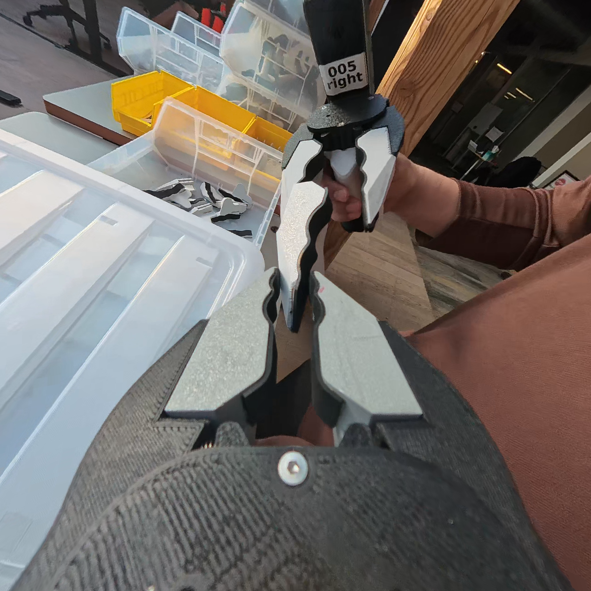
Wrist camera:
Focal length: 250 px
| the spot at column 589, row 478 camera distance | 12.8 centimeters |
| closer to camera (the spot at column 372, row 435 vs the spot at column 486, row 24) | The spot at column 372, row 435 |
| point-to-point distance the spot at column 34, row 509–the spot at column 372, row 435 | 28.2 centimeters |
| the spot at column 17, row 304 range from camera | 23.6 centimeters |
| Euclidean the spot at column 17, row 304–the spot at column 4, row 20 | 402.9 centimeters |
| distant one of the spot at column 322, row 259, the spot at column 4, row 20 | The spot at column 4, row 20 |
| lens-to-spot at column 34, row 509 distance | 18.9 centimeters |
